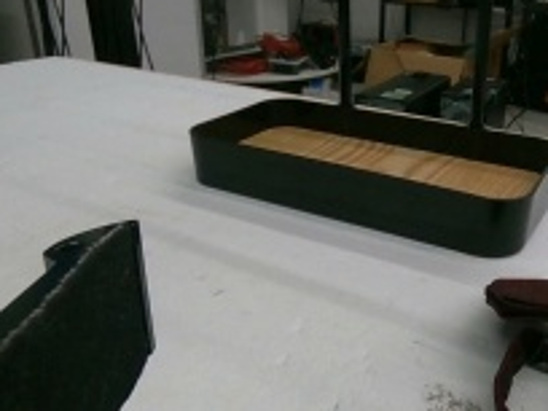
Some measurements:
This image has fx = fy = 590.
[INFO] the spot at (372, 184) range from camera: 27.9cm.
[INFO] the spot at (444, 226) range from camera: 26.3cm.
[INFO] the spot at (347, 372) range from camera: 19.5cm.
[INFO] the spot at (291, 264) range from camera: 26.3cm.
